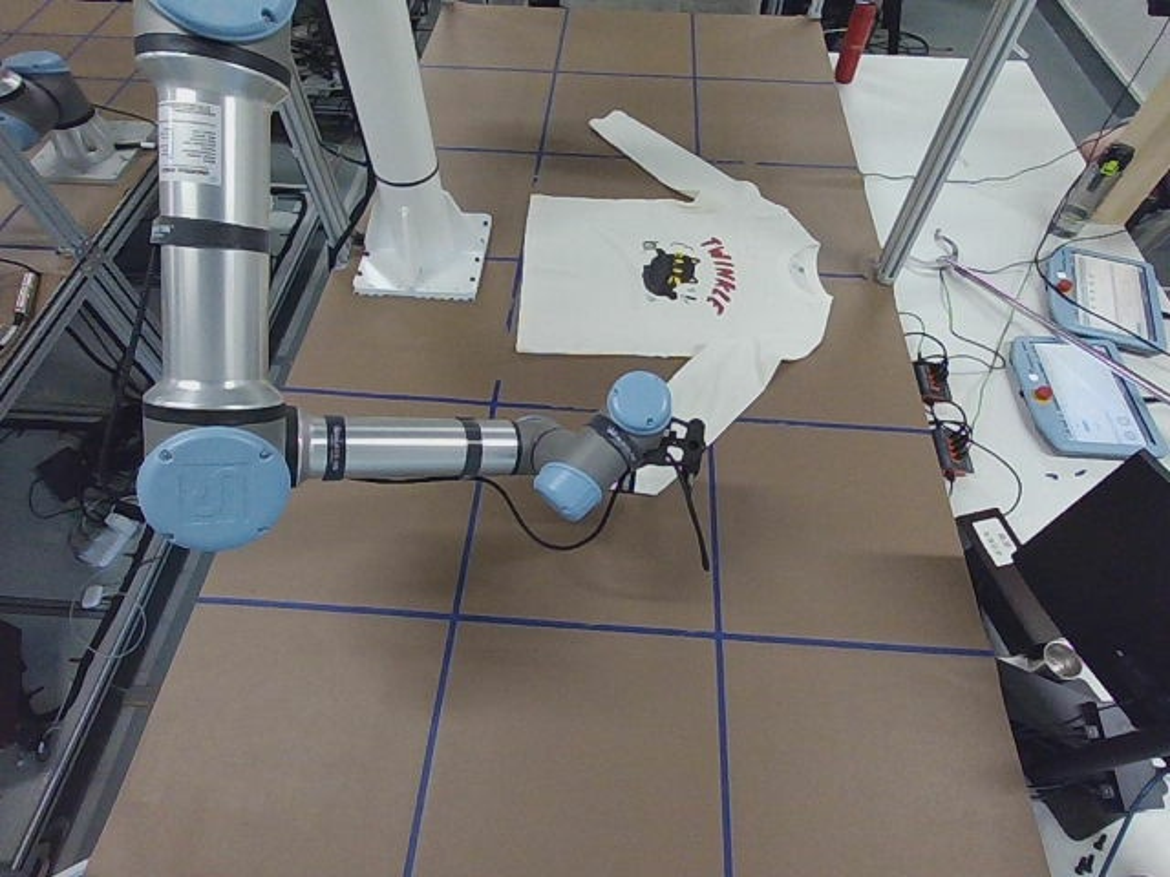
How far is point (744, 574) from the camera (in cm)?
106.4
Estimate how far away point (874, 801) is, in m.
0.884
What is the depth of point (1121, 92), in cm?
333.9
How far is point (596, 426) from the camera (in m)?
0.809
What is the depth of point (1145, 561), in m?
0.806
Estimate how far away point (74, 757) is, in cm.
161.7
